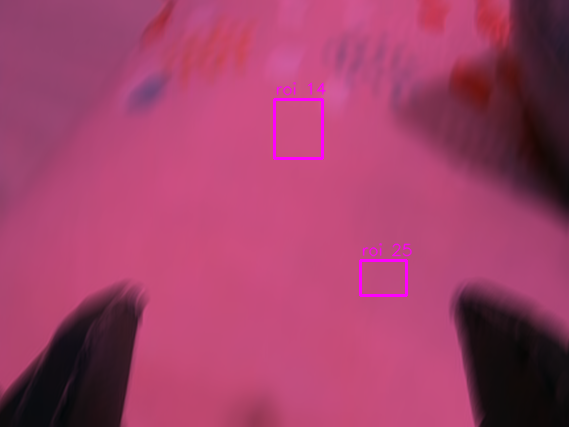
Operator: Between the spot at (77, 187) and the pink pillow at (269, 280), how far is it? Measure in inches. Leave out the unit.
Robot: 4.2
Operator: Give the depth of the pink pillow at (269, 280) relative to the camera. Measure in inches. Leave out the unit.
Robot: 8.8
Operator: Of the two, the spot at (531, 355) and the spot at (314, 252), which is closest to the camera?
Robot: spot at (531, 355)
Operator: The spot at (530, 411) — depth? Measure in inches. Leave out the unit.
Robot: 3.2
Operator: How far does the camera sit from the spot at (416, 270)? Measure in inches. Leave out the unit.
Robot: 9.4
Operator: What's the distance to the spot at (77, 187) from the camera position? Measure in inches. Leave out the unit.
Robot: 10.0
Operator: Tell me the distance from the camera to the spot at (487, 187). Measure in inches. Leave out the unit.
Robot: 11.2
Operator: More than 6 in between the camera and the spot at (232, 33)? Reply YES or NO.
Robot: YES
